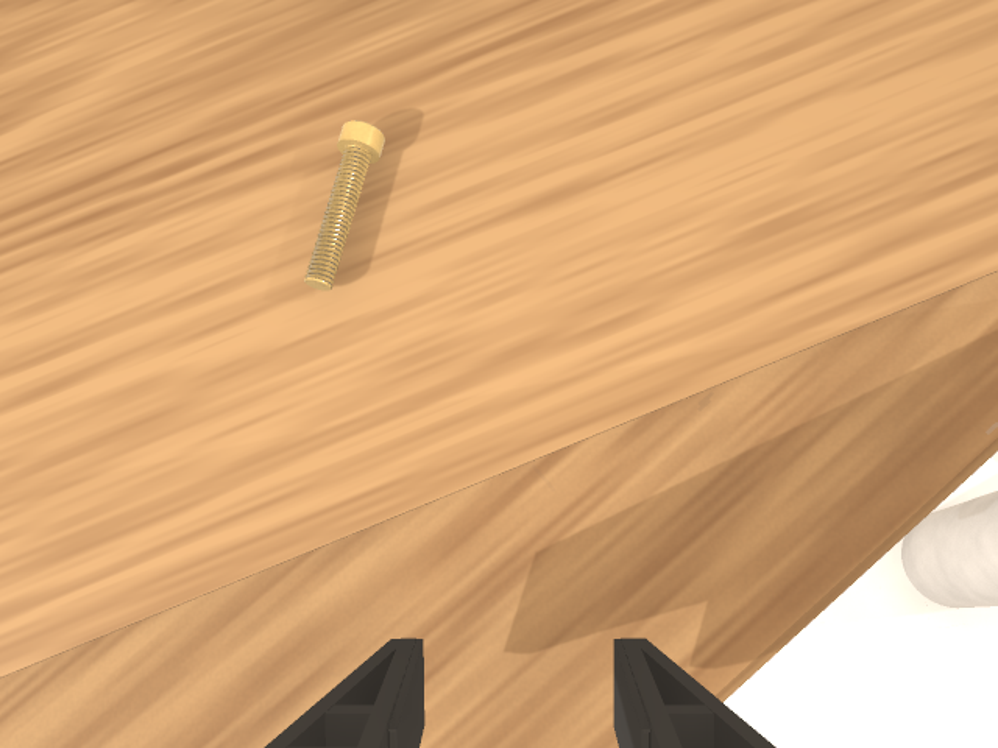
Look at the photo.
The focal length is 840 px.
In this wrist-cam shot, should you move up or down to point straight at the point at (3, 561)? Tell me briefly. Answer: Should be up.
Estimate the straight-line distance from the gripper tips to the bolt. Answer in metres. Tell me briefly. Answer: 0.100 meters.
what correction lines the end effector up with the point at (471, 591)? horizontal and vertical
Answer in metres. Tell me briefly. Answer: The offset is 0.009 meters to the left and 0.008 meters up.
